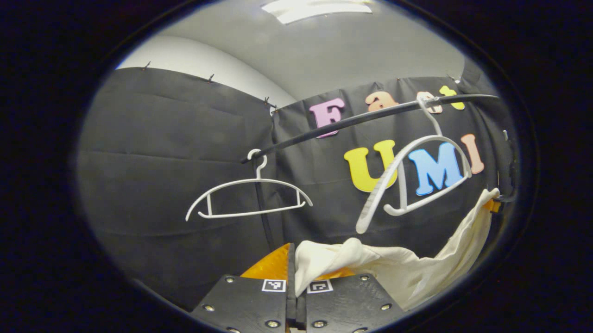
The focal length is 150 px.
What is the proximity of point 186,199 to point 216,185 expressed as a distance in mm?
203

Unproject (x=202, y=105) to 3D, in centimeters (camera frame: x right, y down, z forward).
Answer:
(-64.0, -49.8, 77.8)

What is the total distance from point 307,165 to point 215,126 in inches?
29.20

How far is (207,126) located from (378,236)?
1.336 metres

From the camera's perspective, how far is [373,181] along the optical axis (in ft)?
2.791

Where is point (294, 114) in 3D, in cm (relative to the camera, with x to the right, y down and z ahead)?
(-1.3, -59.4, 132.8)

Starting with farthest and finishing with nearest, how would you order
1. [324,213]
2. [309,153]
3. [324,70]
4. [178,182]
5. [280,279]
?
[324,70], [309,153], [324,213], [178,182], [280,279]

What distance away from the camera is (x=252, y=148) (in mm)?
1088

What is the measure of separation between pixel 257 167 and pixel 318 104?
1063mm

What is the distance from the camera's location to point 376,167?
0.860 m

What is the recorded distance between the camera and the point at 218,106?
90.4 centimetres

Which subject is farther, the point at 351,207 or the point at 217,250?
the point at 351,207

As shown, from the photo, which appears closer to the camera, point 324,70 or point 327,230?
point 327,230

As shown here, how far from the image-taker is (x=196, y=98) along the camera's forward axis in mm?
738

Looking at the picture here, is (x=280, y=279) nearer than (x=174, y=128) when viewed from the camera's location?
Yes

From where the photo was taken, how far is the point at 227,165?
0.852 meters

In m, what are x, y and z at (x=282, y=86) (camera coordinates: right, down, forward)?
(-0.244, -1.720, 2.307)

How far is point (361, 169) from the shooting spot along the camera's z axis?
0.908 metres

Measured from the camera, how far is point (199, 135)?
28.71 inches

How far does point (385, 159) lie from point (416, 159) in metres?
0.227

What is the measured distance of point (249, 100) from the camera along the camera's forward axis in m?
1.238

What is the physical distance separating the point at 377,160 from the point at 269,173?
0.790 m

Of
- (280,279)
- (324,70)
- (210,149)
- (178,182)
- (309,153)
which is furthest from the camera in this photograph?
(324,70)
